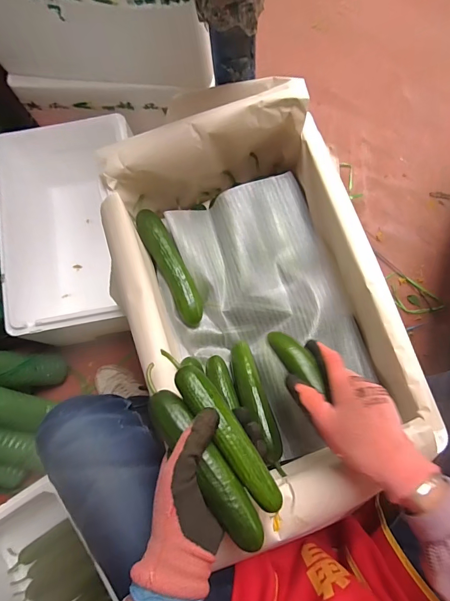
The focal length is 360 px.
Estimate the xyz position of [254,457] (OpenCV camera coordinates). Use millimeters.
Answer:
(30, 148, 317)

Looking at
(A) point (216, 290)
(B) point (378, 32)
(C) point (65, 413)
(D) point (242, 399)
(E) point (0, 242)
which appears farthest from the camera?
(B) point (378, 32)

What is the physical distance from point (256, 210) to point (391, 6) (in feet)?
3.72

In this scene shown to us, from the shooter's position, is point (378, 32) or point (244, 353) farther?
point (378, 32)

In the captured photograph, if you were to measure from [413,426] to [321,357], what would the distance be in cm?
12.2

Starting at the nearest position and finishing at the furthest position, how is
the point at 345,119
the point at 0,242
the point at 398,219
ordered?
the point at 0,242 → the point at 398,219 → the point at 345,119

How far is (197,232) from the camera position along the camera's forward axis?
521 millimetres

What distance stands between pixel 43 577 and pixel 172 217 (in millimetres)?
826

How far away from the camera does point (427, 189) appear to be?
0.94 metres

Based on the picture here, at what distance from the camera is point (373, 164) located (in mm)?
973

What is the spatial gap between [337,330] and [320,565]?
0.983 feet

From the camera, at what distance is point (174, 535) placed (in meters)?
0.28

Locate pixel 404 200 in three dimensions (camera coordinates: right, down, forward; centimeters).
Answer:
(48.3, -25.9, 93.4)

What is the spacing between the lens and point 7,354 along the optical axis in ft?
2.53

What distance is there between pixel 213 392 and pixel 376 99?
1.05m

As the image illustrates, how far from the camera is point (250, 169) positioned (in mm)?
546

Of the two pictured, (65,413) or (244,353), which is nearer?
(65,413)

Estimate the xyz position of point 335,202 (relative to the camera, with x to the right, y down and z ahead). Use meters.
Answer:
(0.141, -0.118, 0.445)

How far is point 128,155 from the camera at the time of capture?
0.47 meters

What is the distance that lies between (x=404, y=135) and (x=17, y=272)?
103.3 cm

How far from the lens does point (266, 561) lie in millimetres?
418

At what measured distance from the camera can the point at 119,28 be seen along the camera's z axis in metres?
0.73

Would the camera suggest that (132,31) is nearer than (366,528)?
No
